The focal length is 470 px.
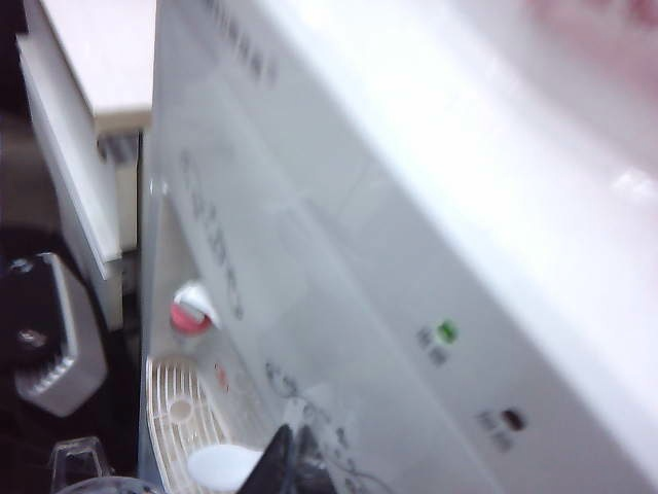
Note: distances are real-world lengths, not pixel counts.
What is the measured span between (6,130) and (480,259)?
67.26 inches

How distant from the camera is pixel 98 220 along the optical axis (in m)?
0.549

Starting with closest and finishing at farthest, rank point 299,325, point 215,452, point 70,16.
point 299,325
point 215,452
point 70,16

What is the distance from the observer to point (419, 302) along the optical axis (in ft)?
0.399

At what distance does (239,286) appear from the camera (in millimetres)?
210

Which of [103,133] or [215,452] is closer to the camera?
[215,452]

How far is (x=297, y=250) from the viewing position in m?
0.163

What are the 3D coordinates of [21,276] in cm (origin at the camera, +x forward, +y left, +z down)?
(19.2, 12.8, 1.3)

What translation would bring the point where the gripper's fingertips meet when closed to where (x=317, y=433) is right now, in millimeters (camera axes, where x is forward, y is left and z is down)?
(87, -2, 36)

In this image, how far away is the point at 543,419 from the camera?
10.1 centimetres

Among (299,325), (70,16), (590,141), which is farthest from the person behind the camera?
(70,16)

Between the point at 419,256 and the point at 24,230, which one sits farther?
the point at 24,230

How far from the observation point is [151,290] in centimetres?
35.6

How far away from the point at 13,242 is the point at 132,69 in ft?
1.364

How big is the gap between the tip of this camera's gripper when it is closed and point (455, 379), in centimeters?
4.5

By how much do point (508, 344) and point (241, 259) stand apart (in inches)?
5.00

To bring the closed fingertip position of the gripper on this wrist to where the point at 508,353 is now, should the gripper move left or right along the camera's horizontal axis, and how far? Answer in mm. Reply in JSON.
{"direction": "right", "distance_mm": 47}

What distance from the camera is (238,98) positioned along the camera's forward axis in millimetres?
173

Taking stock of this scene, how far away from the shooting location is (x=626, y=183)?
0.135 meters

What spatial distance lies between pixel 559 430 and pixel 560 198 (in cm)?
5.8

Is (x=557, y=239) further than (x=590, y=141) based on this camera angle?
No

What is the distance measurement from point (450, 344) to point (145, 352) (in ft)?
1.331

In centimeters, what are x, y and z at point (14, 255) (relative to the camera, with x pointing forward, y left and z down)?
(66.8, 45.5, 1.5)

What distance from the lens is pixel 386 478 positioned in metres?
0.153

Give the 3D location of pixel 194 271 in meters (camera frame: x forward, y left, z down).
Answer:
(0.287, 0.086, 0.016)

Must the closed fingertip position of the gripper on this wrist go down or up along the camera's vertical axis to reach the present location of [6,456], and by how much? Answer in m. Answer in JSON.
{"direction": "down", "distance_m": 0.058}

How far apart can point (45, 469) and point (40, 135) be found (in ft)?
1.940
